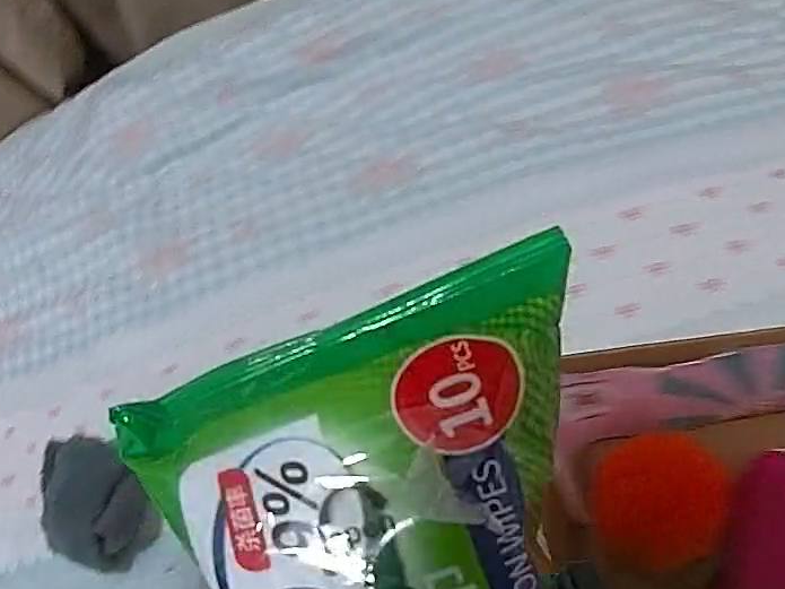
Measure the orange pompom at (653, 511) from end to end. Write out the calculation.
Physical size: about 7.4 cm
Opposite edges: (640, 572), (671, 432)
Size in pixels = sqrt((671 - 640)^2 + (572 - 432)^2) = 143 px
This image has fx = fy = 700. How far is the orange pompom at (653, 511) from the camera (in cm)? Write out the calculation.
Distance from the camera = focal length * physical size / size in pixels = 700 * 7.4 / 143 = 36.2 cm
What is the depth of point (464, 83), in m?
0.527
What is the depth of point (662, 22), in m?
0.506
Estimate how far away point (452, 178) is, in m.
0.502
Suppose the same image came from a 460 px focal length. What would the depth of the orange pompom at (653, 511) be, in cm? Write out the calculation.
Distance from the camera = focal length * physical size / size in pixels = 460 * 7.4 / 143 = 23.8 cm
